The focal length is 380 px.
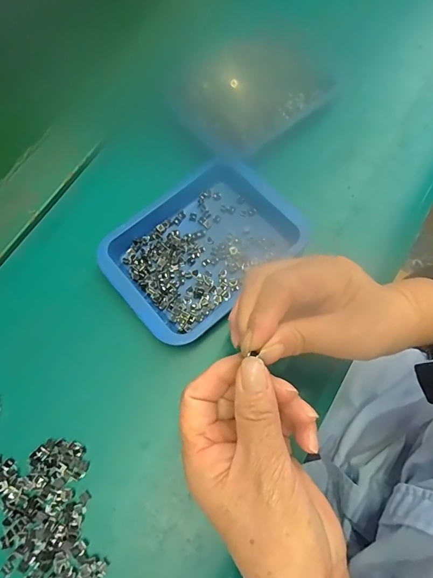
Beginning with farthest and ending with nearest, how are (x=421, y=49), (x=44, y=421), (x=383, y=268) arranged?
1. (x=421, y=49)
2. (x=383, y=268)
3. (x=44, y=421)

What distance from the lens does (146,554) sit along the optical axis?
26.4 centimetres

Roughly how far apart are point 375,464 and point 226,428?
21.2 centimetres

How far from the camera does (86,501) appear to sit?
273mm

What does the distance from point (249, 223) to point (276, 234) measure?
0.086 ft

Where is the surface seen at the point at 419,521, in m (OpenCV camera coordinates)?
(0.117, 0.134, 0.219)

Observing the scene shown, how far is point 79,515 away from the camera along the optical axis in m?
0.269

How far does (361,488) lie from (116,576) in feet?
0.700

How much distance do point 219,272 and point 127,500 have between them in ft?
0.612

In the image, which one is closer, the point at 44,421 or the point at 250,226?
the point at 44,421

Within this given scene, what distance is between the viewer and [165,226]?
13.51 inches

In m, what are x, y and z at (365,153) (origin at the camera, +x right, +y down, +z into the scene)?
(0.147, -0.133, 0.374)

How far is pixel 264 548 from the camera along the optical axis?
0.556ft

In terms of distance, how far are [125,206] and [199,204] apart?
0.250ft

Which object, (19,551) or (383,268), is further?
(383,268)

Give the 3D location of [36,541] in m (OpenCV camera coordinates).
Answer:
(-0.125, 0.174, 0.262)

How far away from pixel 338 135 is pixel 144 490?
0.364 metres

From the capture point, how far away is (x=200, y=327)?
0.966 feet

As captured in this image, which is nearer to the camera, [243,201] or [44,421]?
[44,421]

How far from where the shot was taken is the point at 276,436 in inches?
7.37

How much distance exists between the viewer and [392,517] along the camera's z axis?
0.248 m

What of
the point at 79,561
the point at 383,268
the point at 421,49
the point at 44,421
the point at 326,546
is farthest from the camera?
the point at 421,49

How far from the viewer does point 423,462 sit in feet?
0.898
